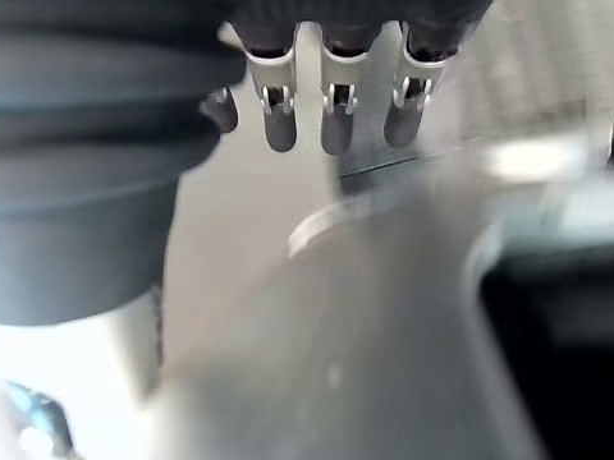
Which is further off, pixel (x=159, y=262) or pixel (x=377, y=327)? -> pixel (x=377, y=327)
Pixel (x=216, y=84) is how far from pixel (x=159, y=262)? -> 42 mm
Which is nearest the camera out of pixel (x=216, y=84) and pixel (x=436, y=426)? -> pixel (x=216, y=84)
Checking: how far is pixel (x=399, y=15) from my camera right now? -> 79 mm
